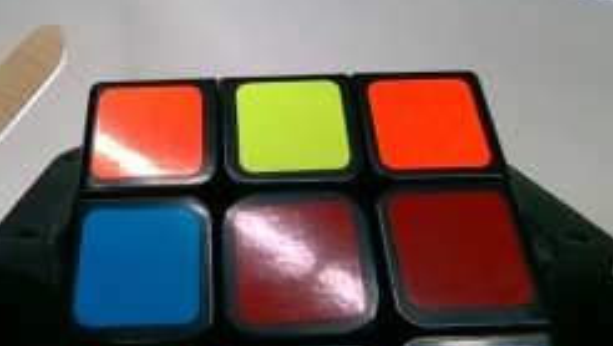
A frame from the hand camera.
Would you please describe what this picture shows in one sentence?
A close-up of a black puzzle cube with orange, yellow-green, blue and dark red squares, with dark gripper parts on either side and a light grey surface behind it.
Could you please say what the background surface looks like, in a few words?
A plain, light grey surface
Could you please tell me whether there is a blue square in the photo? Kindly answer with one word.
Yes
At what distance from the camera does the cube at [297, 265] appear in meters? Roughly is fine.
0.07 meters
